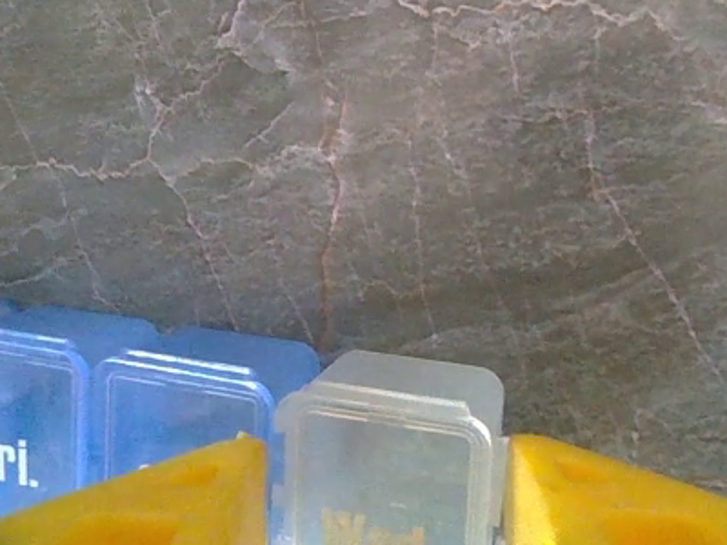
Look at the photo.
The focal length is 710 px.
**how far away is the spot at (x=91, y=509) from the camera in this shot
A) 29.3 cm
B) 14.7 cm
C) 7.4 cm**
C

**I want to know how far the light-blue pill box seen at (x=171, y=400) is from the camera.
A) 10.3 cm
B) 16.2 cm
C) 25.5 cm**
A

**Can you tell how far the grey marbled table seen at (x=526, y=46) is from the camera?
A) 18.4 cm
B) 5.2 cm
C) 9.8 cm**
C

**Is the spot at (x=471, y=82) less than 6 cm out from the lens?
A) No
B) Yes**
A

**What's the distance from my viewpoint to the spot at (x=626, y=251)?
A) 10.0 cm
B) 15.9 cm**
A

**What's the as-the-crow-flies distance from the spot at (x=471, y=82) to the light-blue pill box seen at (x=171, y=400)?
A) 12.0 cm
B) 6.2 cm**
B

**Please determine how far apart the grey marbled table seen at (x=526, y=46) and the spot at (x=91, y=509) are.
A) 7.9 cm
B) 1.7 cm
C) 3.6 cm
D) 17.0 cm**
A

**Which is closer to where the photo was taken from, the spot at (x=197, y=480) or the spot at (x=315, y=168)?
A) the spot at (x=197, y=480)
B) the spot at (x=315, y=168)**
A

